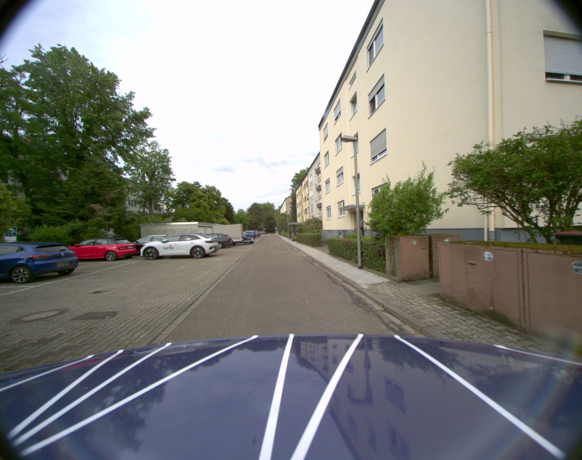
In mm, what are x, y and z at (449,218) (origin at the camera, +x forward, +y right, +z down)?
(6885, 5297, -452)

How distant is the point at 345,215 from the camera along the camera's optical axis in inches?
648

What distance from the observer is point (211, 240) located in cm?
1296

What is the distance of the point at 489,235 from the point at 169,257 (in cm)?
1465

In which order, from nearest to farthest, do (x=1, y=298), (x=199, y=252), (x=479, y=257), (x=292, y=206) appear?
(x=479, y=257), (x=1, y=298), (x=199, y=252), (x=292, y=206)

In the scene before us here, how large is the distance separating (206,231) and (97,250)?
12634 mm

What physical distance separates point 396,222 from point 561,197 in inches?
125

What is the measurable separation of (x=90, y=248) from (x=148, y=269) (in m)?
5.22

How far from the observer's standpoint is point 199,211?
37.8 metres

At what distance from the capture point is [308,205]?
42.8 metres

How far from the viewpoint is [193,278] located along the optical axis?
7.73 metres

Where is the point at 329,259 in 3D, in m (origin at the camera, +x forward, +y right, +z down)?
(10.42, 1.91, 1.37)

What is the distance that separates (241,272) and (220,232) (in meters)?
16.0

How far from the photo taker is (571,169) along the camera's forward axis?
7.41ft

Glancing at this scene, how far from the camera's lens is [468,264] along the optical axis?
3.17m

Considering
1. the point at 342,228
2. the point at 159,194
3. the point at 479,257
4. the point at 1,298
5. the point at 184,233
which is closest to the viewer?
the point at 479,257

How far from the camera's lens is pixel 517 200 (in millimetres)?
2737

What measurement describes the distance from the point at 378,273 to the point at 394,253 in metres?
0.98

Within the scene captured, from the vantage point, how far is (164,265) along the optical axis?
442 inches

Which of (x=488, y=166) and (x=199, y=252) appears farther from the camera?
(x=199, y=252)

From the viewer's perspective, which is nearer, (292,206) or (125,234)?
(125,234)

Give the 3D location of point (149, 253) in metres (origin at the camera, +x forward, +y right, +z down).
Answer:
(12.32, -8.57, 1.26)

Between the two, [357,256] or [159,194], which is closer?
[357,256]
